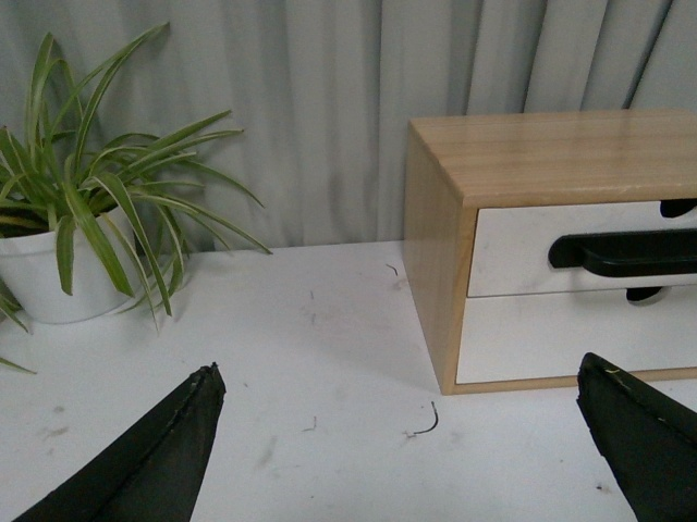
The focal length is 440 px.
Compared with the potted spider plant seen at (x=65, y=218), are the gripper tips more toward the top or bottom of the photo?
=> Bottom.
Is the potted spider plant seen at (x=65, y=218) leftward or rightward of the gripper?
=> Left.
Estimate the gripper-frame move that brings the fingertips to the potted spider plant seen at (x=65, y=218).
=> Left 28.9 cm, down 10.2 cm, forward 31.8 cm.
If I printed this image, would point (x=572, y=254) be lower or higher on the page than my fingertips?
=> Higher.
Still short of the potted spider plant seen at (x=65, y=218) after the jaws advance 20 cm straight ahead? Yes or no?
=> yes
